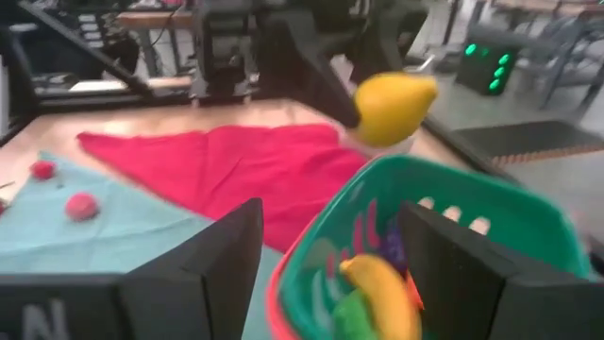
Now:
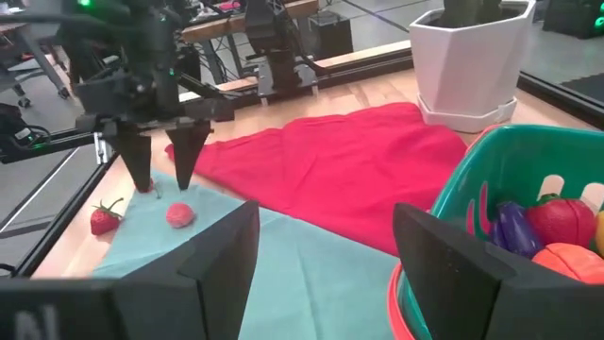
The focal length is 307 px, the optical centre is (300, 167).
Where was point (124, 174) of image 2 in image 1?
[20, 155]
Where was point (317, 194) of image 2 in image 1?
[232, 198]
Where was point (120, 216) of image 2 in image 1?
[5, 203]
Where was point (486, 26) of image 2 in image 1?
hidden
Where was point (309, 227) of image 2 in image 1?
hidden
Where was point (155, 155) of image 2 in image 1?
[63, 141]
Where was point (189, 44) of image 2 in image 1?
[123, 31]
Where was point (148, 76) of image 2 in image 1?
[67, 55]
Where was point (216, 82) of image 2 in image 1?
[149, 76]
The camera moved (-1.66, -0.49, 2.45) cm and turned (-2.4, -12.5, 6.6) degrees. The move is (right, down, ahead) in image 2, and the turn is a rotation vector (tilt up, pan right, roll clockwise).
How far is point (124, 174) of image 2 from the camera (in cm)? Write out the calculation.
In image 1: (20, 155)
Lens distortion: small
Without the rotation = (20, 155) rotated by (2.4, 12.5, -6.6) degrees = (123, 169)
Parallax in y = 169 - 174 = -5 px, too small to triangulate
Depth ≈ 52.1 cm
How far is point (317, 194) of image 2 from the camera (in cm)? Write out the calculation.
In image 1: (232, 198)
Lens distortion: small
Without the rotation = (232, 198) rotated by (2.4, 12.5, -6.6) degrees = (303, 188)
Parallax in x = 303 - 317 = -14 px
Pixels from centre = 303 - 300 = 3 px
Depth = (focal length · move right - pixels from centre · move ahead) / parallax = (307 · (-1.66) - 3 · 2.45) / (-14) = (-509.62 - 7.35) / (-14) = -516.97 / (-14) = 36.9 cm
